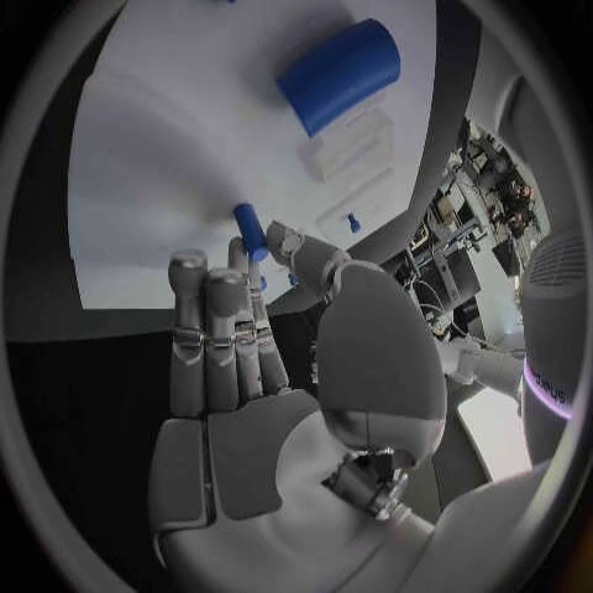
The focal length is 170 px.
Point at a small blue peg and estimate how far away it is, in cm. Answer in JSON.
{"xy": [250, 231], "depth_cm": 11.6}
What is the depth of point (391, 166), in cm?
15.2
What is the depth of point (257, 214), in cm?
15.2
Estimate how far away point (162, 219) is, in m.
0.101
